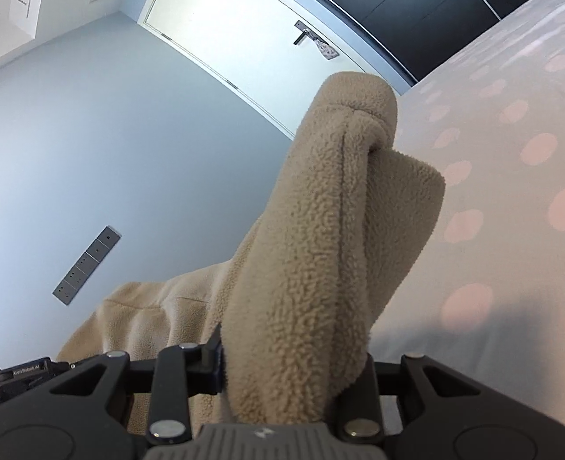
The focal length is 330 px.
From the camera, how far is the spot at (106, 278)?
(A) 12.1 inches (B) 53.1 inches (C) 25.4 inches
B
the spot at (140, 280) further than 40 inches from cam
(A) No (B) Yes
B
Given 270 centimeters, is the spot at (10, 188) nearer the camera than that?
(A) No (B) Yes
B
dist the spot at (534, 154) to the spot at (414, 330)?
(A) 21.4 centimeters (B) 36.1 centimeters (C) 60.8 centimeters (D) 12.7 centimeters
B
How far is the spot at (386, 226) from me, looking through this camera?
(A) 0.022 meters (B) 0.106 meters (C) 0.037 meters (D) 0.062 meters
B
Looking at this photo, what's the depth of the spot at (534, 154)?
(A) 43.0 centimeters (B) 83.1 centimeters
A
